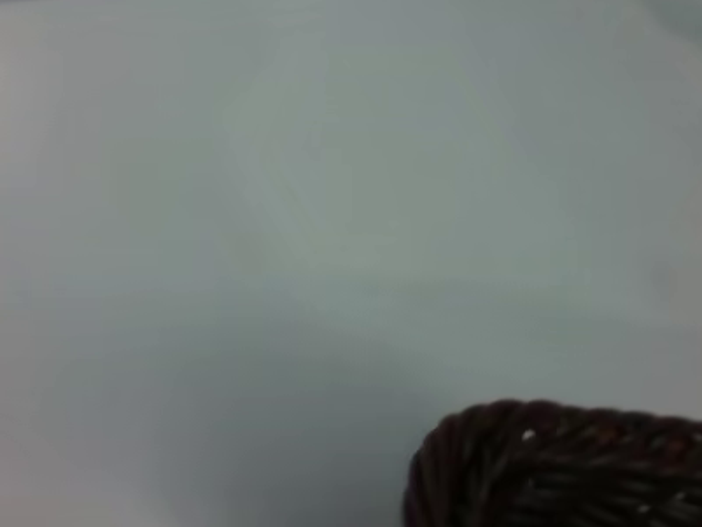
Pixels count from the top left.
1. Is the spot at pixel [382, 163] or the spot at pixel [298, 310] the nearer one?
The spot at pixel [298, 310].
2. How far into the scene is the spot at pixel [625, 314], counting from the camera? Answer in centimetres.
47.5 centimetres.
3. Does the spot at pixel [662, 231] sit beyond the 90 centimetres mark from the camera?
No.
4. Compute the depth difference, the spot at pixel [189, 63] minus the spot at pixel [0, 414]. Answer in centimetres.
13.3 centimetres.
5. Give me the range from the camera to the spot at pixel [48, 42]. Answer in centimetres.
43.5 centimetres.
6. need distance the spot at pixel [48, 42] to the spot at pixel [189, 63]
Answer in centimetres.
6.1 centimetres.
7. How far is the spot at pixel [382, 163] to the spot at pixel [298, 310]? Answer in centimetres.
9.9 centimetres.
